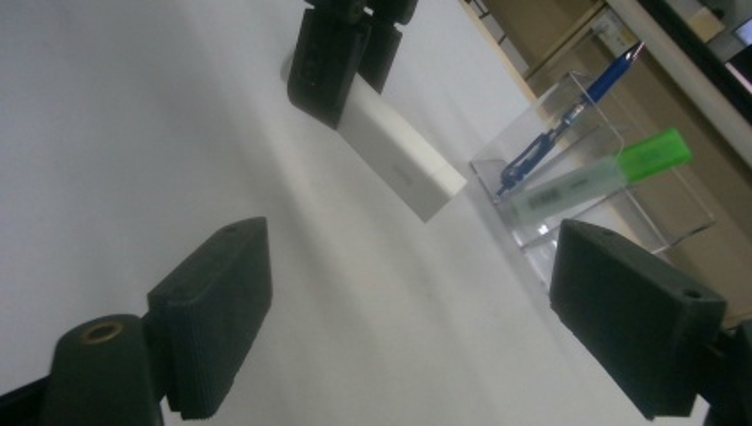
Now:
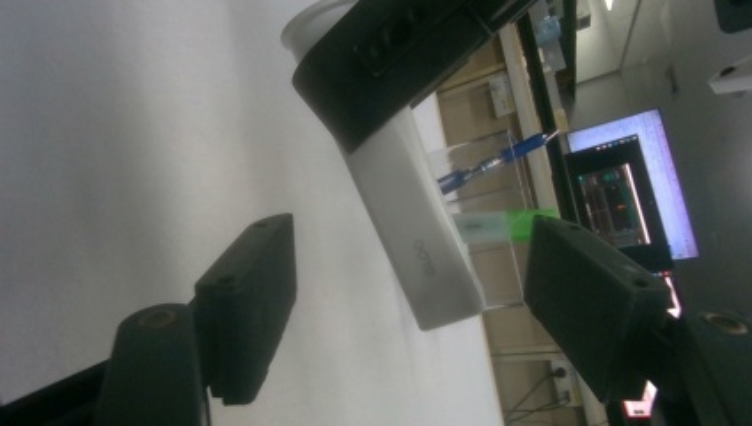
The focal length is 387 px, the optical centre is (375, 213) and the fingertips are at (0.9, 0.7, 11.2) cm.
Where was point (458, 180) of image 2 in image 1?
[545, 143]
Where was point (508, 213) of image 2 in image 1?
[613, 156]
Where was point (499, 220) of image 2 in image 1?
[606, 167]
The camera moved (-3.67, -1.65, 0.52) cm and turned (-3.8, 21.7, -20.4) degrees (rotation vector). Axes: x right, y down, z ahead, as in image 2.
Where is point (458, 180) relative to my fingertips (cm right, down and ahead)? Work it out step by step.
In image 1: (545, 143)
Lens distortion: small
Without the rotation = (545, 143) rotated by (3.8, -21.7, 20.4) degrees = (409, 158)
Shift in x = 409 - 458 = -49 px
Pixels from centre = 409 - 375 = 34 px
Depth = (focal length * move right - pixels from centre * move ahead) / shift = (387 * (-3.67) - 34 * 0.52) / (-49) = (-1420.29 - 17.68) / (-49) = -1437.97 / (-49) = 29.3 cm
Right of the camera = (x - centre x) * depth / focal length = (458 - 375) * 29.3 / 387 = 6.3 cm
Down from the camera = (y - centre y) * depth / focal length = (180 - 213) * 29.3 / 387 = -2.5 cm
Offset = (right, down, depth) - fingertips = (6.3, -2.5, 29.3) - (0.9, 0.7, 11.2) = (5.4, -3.2, 18.1) cm
If I closed now, would that point be between the fingertips? no
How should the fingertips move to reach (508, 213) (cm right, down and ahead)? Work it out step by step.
In image 1: (613, 156)
Lens distortion: small
Without the rotation = (613, 156) rotated by (3.8, -21.7, 20.4) degrees = (454, 191)
Shift in x = 454 - 508 = -54 px
Pixels from centre = 454 - 375 = 79 px
Depth = (focal length * move right - pixels from centre * move ahead) / shift = (387 * (-3.67) - 79 * 0.52) / (-54) = (-1420.29 - 41.08) / (-54) = -1461.37 / (-54) = 27.1 cm
Right of the camera = (x - centre x) * depth / focal length = (508 - 375) * 27.1 / 387 = 9.3 cm
Down from the camera = (y - centre y) * depth / focal length = (213 - 213) * 27.1 / 387 = 0.0 cm
Offset = (right, down, depth) - fingertips = (9.3, 0.0, 27.1) - (0.9, 0.7, 11.2) = (8.4, -0.7, 15.9) cm
If I closed now, would that point be between the fingertips? no
